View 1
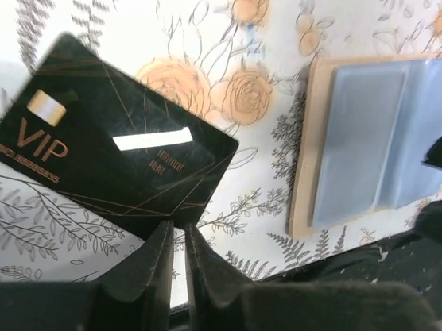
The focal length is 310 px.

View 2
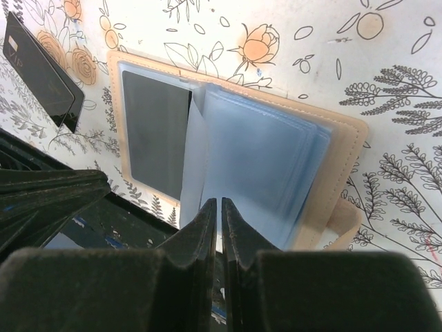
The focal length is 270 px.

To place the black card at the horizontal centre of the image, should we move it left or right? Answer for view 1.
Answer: right
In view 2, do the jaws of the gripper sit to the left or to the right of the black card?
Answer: right
